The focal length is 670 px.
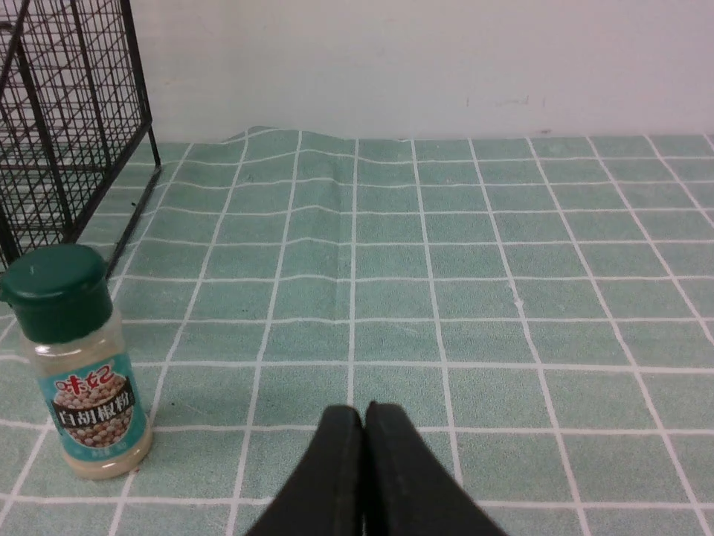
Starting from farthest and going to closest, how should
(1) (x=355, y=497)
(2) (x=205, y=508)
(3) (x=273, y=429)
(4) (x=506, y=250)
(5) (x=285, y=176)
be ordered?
(5) (x=285, y=176) > (4) (x=506, y=250) > (3) (x=273, y=429) > (2) (x=205, y=508) > (1) (x=355, y=497)

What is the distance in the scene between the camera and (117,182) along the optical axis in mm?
529

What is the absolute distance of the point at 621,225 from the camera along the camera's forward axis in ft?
1.544

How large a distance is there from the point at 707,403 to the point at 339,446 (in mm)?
299

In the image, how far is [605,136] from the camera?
0.589 metres

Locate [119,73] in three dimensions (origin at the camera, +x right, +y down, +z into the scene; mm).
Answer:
(-173, -142, 493)

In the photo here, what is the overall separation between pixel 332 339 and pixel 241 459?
0.092m

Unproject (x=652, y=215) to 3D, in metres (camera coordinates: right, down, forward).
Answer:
(0.207, -0.037, 0.481)

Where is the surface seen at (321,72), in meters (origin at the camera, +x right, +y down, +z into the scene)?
(-0.029, -0.161, 0.558)

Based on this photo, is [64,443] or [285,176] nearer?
[64,443]

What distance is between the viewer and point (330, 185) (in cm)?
52.1

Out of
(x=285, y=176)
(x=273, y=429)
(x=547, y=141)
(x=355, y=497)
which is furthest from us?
(x=547, y=141)

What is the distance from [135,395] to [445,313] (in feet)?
0.598

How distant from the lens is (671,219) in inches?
18.77

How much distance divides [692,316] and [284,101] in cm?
35.4

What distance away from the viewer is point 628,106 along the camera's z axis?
0.577 metres

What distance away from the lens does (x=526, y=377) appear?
351mm

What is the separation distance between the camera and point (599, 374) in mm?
353

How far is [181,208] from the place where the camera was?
497 mm

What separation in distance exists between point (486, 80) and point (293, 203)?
198mm

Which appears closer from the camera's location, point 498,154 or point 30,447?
point 30,447

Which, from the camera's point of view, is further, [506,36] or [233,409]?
[506,36]

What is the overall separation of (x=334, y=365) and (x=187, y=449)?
0.088m
